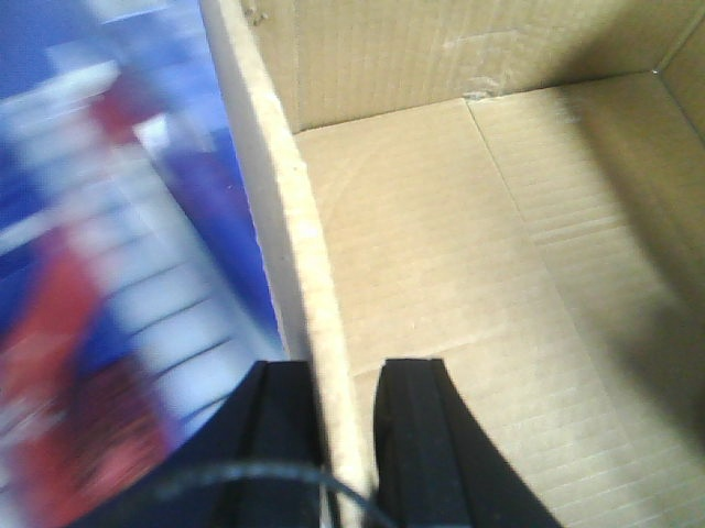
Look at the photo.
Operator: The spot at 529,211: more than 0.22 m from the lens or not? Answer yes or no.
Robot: yes
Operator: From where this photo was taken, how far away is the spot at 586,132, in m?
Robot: About 0.345 m.
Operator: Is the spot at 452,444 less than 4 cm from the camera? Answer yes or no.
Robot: no
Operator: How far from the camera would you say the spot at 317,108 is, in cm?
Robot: The spot at 317,108 sits about 32.9 cm away.
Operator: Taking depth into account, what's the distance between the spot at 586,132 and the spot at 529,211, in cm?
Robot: Estimated: 7.1 cm.
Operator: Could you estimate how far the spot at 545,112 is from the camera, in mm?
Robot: It's 357 mm away.
